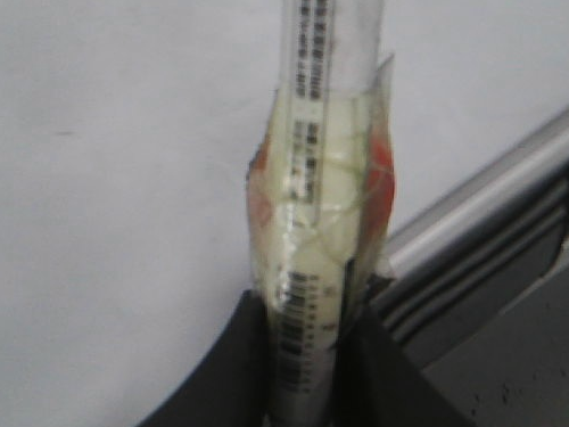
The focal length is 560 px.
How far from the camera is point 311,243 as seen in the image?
90 millimetres

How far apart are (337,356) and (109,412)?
0.145 meters

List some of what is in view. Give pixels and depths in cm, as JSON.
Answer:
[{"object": "marker", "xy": [322, 142], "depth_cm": 8.3}]

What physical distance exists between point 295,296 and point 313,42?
0.041 m

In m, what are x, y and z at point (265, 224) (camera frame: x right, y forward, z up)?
(-0.003, 0.093, -0.002)

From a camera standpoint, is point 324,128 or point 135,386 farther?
point 135,386

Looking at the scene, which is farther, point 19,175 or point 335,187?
point 19,175

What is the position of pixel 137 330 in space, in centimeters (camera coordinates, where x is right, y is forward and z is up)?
(-5.2, 20.4, -4.1)

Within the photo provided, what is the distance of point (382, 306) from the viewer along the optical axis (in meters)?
0.344

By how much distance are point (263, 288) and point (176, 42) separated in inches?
3.76

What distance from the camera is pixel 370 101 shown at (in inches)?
3.24

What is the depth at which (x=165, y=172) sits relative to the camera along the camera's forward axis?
18.0 cm

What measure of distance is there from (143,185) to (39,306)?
5.5 cm

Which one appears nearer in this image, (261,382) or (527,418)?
(261,382)

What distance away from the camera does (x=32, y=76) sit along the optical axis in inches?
6.22

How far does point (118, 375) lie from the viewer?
0.210 m

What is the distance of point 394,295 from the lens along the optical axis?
1.119 ft

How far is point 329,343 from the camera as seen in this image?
0.098 m
